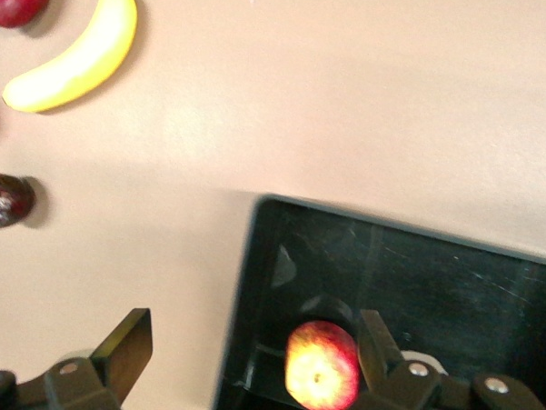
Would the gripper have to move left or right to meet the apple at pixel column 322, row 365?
right

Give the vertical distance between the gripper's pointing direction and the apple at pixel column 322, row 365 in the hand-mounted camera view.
down: 3.7 in

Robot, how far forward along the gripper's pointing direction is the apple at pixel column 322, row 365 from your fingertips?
roughly 5.0 in

